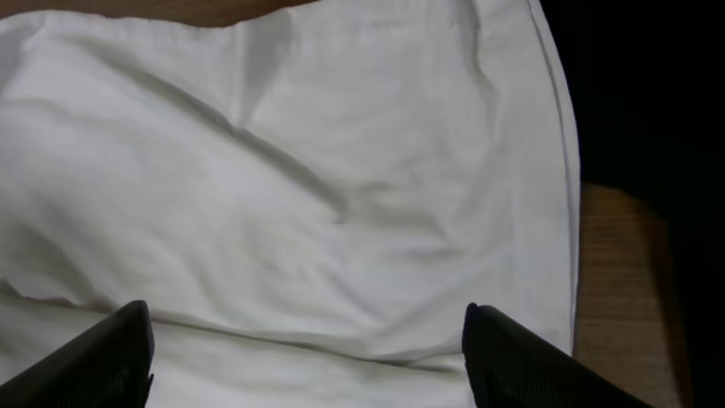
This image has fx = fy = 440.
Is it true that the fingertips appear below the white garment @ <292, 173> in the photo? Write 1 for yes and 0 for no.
1
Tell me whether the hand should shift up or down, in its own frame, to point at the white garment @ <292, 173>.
down
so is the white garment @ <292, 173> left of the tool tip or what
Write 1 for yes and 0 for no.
1
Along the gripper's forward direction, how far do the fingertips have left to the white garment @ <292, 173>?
around 6.4 in
